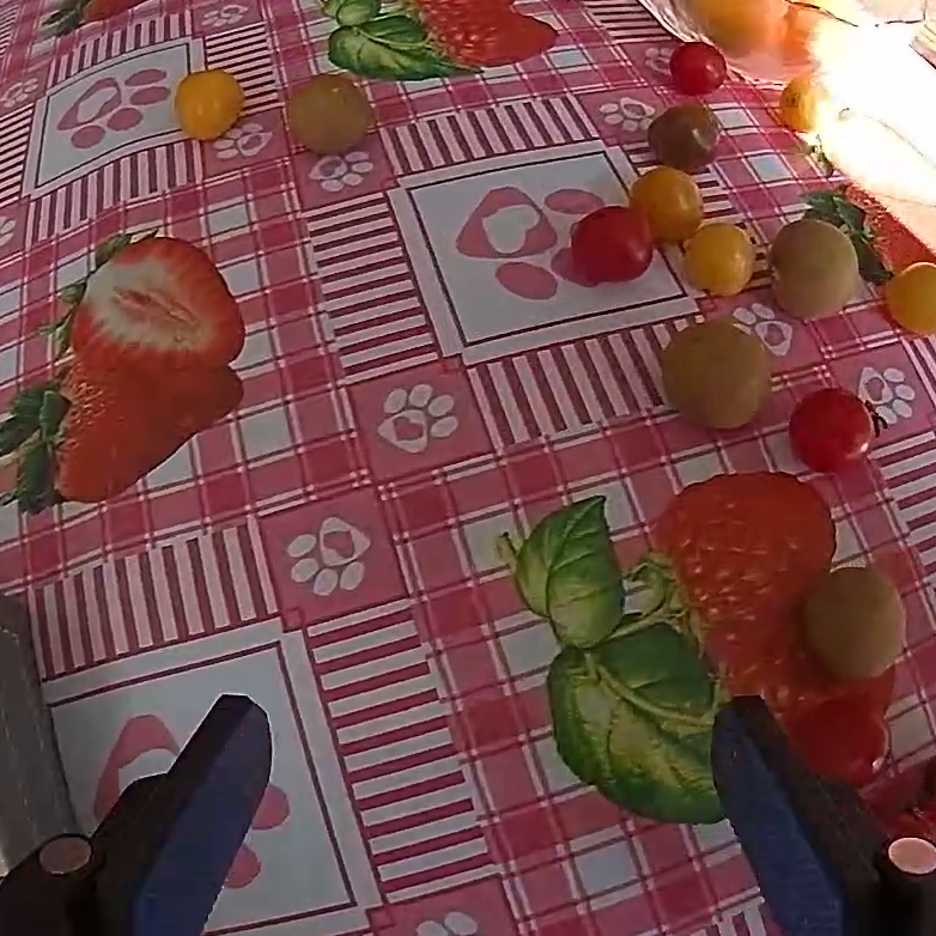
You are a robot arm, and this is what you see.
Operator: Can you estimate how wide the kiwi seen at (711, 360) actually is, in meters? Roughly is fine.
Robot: Best guess: 0.03 m.
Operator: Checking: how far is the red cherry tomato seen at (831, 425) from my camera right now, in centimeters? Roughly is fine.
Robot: I'd estimate 17 cm.
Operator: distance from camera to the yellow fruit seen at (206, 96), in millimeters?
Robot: It's 201 mm away.
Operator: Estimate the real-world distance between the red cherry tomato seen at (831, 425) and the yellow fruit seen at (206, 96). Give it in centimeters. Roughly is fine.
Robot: Looks like 21 cm.
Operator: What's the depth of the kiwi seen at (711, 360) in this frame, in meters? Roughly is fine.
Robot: The camera is 0.16 m from the kiwi seen at (711, 360).
